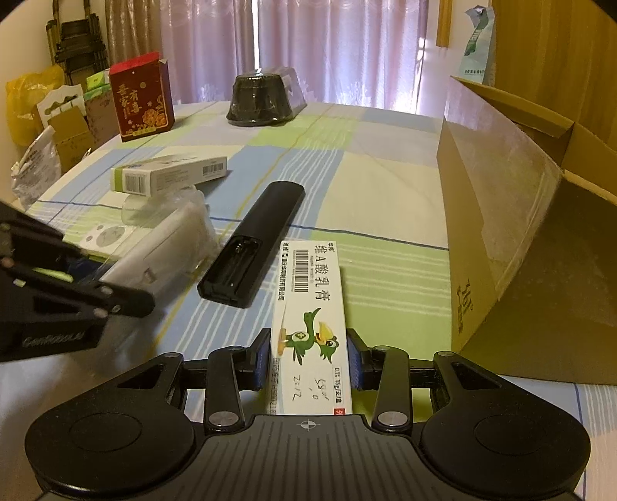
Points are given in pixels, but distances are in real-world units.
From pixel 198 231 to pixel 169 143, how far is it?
12.56 inches

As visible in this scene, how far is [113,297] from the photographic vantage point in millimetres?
127

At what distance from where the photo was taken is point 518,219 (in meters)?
0.099

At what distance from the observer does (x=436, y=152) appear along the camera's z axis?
1.220ft

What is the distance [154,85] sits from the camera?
1.275ft

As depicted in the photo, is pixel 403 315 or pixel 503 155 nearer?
pixel 503 155

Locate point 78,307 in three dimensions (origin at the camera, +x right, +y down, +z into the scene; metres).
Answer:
(-0.099, 0.018, 0.094)

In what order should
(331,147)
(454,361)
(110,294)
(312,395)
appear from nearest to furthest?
1. (454,361)
2. (312,395)
3. (110,294)
4. (331,147)

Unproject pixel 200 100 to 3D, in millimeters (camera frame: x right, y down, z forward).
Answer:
(-609, -937, 1342)

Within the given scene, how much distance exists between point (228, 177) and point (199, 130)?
21.7 centimetres

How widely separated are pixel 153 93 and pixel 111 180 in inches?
11.62

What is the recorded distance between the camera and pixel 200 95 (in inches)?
52.07

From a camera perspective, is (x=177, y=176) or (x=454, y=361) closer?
(x=454, y=361)

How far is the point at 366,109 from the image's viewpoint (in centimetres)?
53.9

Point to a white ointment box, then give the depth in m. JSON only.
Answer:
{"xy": [311, 308], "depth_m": 0.139}

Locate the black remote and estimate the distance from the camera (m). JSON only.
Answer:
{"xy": [255, 246], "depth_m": 0.214}

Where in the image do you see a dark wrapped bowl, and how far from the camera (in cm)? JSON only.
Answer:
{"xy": [262, 100], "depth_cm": 42.8}

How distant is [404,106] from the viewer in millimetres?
1206

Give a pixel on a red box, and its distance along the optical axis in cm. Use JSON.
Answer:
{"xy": [141, 100], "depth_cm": 39.8}

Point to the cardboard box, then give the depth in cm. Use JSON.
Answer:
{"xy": [501, 231], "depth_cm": 11.7}

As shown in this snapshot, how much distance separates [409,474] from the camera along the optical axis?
40 mm

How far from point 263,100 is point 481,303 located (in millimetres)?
457
